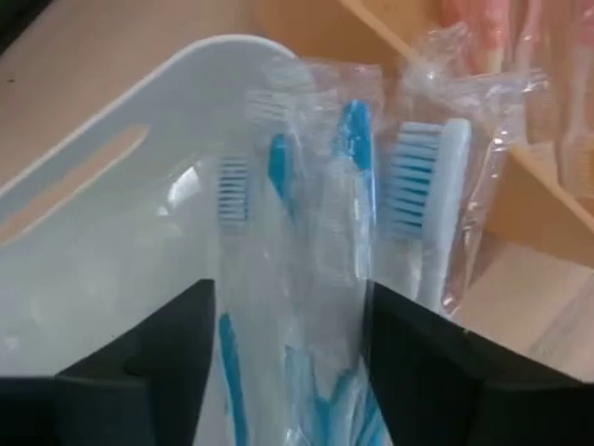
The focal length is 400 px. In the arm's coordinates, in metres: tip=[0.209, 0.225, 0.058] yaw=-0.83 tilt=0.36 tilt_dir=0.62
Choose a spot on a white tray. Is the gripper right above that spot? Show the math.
White tray: at (43, 273)
Going straight down, the gripper lands at: (292, 296)
Gap right in the picture ~ -0.096 m
Gap up in the picture ~ 0.000 m
Picture right, in the arm's axes = (cos(yaw), sin(yaw)) = (cos(-0.83), sin(-0.83)) = (0.675, -0.738)
Picture up, in the arm's axes = (-sin(yaw), cos(yaw)) = (0.738, 0.675)
Move = gap right * picture right + gap up * picture up = -0.096 * (0.675, -0.738) + 0.000 * (0.738, 0.675) = (-0.065, 0.071) m
New position = tip + move = (0.209, 0.225) + (-0.065, 0.071) = (0.144, 0.296) m
Distance to move = sqrt((-0.065)**2 + 0.071**2) = 0.096 m
Lined up (within 0.02 m)? 0.096 >= 0.02, so no
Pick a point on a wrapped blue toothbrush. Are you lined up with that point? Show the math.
Wrapped blue toothbrush: at (317, 211)
Going straight down, the gripper lands at: (292, 296)
Gap right in the picture ~ 0.004 m
Gap up in the picture ~ 0.022 m
Picture right, in the arm's axes = (cos(yaw), sin(yaw)) = (cos(-0.83), sin(-0.83)) = (0.675, -0.738)
Picture up, in the arm's axes = (-sin(yaw), cos(yaw)) = (0.738, 0.675)
Move = gap right * picture right + gap up * picture up = 0.004 * (0.675, -0.738) + 0.022 * (0.738, 0.675) = (0.019, 0.012) m
New position = tip + move = (0.209, 0.225) + (0.019, 0.012) = (0.228, 0.237) m
Distance to move = sqrt(0.019**2 + 0.012**2) = 0.022 m
Lined up (within 0.02 m)? 0.022 >= 0.02, so no
